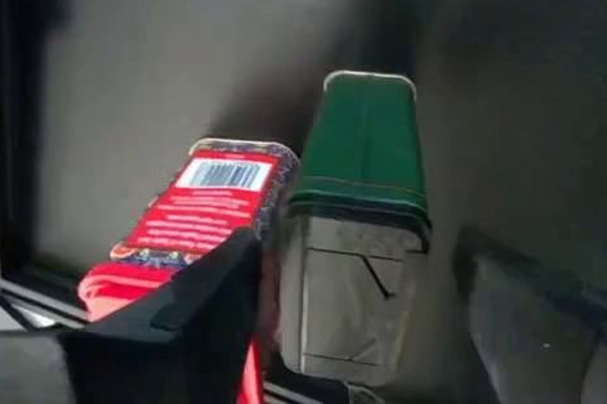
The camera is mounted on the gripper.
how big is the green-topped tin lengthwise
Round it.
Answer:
The real-world length of the green-topped tin comes to approximately 10 centimetres.
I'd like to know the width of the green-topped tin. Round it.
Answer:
The green-topped tin measures 3 centimetres across.
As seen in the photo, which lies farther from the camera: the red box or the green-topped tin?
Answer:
Between the red box and the green-topped tin, the more distant from the lens is the red box.
